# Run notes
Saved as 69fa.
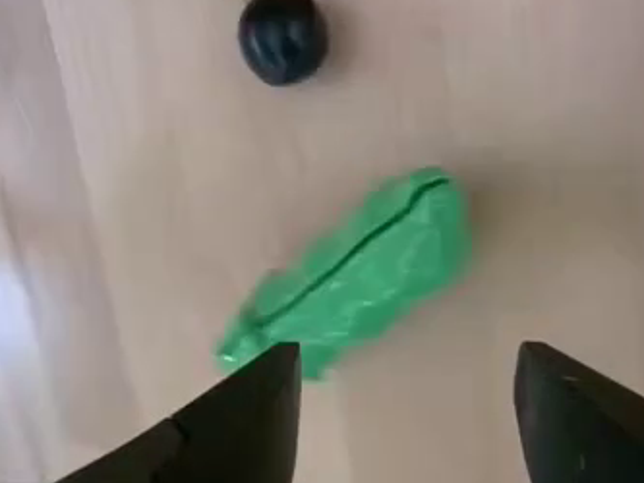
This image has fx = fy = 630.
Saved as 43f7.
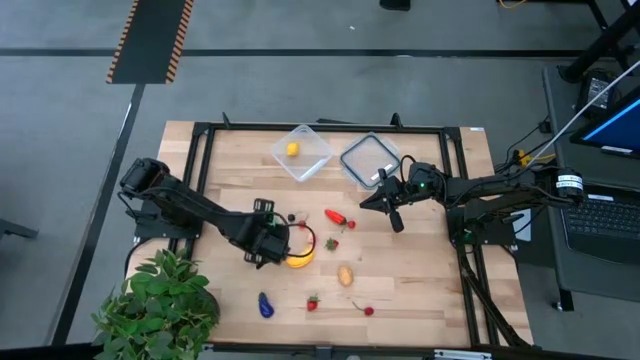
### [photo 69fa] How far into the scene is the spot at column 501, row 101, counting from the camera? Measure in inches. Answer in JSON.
{"result_in": 6.1}

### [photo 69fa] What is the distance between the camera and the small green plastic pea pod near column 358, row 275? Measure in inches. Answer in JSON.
{"result_in": 6.1}

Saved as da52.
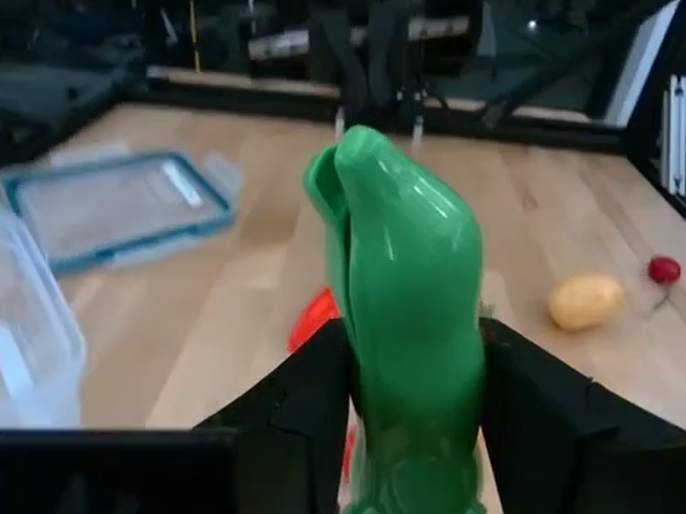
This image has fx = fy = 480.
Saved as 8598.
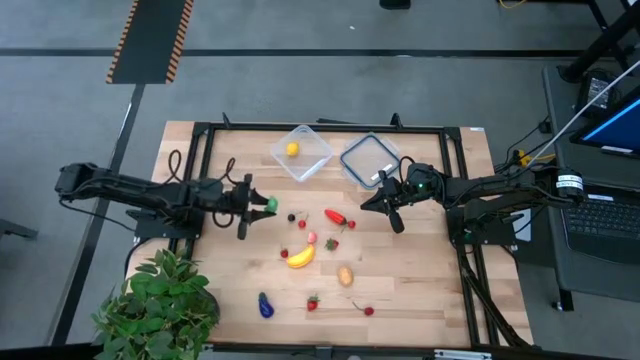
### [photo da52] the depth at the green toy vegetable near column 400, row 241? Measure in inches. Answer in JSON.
{"result_in": 3.1}

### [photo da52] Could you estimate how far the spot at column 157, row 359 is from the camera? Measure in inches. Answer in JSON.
{"result_in": 12.2}

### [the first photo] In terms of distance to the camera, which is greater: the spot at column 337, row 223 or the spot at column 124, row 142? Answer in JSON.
{"result": "spot at column 124, row 142"}

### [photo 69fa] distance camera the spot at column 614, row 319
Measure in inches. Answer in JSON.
{"result_in": 6.0}

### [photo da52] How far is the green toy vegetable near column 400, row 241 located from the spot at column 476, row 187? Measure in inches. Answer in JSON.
{"result_in": 19.5}

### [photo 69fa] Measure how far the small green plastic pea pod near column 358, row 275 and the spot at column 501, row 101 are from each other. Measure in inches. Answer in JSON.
{"result_in": 2.2}

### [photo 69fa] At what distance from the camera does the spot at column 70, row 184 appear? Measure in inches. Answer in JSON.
{"result_in": 9.2}

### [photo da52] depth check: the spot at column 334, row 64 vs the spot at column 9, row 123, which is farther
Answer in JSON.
{"result": "spot at column 9, row 123"}

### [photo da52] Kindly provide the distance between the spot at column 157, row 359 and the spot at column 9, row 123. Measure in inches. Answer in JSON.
{"result_in": 16.2}

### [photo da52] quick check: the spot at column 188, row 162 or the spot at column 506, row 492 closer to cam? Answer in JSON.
{"result": "spot at column 506, row 492"}

